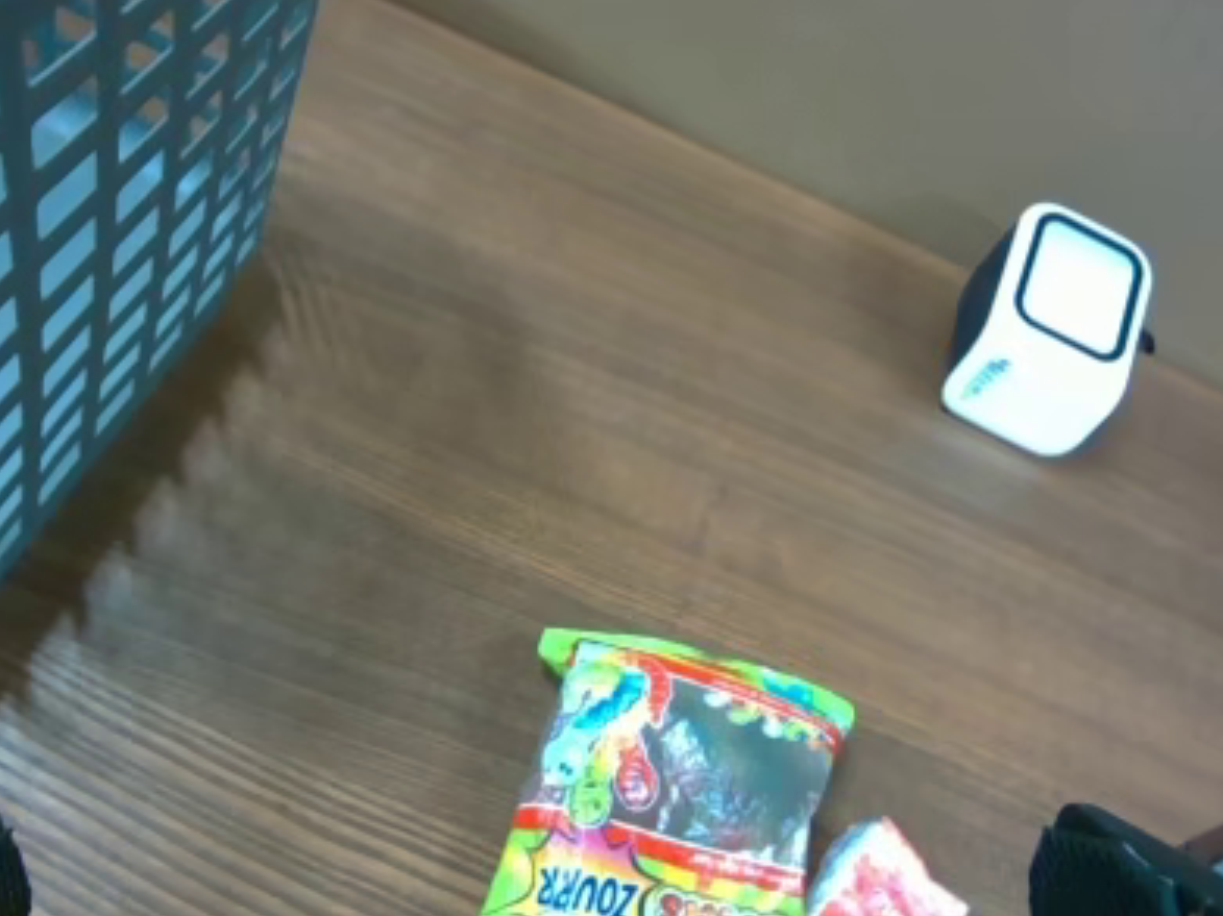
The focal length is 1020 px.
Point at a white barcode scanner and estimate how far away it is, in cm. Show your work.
Position in the image: (1055, 295)
Opposite edges: (992, 432), (1108, 228)
Span in pixels = √((1108 − 992)² + (432 − 228)²) = 235 px
Physical span ≈ 14.1 cm
Distance from the camera = focal length × physical span ÷ span in pixels = 1020 × 14.1 ÷ 235 = 61.2 cm
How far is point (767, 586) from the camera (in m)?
0.497
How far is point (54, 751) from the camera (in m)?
0.362
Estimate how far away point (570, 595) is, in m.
0.462
